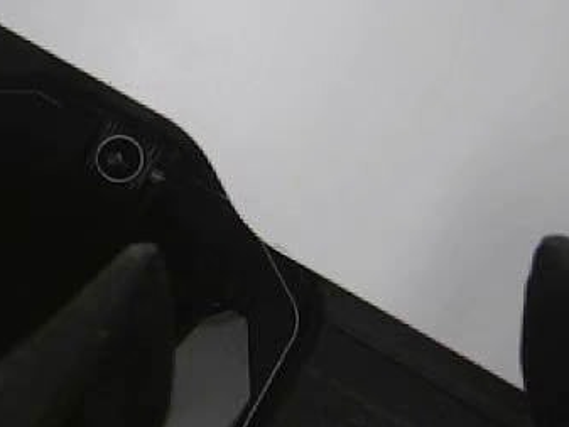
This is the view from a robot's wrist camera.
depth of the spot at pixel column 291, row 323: 94.4 cm
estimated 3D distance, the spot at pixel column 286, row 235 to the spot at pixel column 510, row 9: 12.2 cm
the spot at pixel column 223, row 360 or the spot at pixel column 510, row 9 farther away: the spot at pixel column 223, row 360
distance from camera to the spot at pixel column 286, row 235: 32.2 cm
